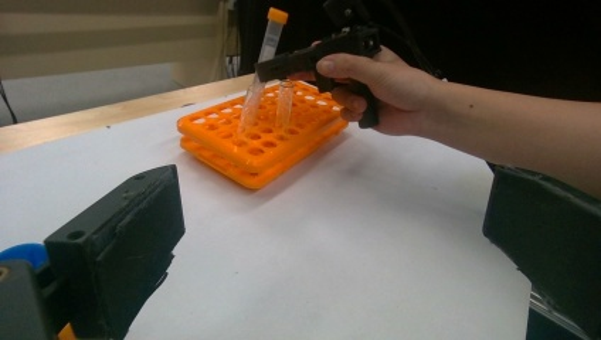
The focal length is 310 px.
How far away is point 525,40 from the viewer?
0.828 m

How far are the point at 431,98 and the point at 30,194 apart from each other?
1.319 feet

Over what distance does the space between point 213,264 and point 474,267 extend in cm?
25.3

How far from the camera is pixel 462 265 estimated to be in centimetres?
30.5

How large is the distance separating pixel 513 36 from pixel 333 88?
79.3 centimetres

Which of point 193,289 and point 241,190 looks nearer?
point 193,289

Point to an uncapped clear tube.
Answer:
(284, 102)

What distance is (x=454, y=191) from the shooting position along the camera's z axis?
0.408 meters

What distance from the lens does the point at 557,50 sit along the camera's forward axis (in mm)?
781

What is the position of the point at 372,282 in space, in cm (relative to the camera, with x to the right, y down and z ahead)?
(6.4, 10.0, 27.2)

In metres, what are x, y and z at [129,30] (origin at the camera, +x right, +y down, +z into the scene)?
(-0.797, -0.653, 1.426)

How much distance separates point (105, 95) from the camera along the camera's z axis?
1.833m

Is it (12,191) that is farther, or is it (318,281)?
(12,191)

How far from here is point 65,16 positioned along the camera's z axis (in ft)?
4.027

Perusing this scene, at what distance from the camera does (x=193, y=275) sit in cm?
24.9

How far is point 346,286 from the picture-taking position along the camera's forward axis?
0.868 ft

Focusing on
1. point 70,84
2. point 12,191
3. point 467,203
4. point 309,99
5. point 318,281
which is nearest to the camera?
point 318,281

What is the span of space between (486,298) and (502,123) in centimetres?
16.6
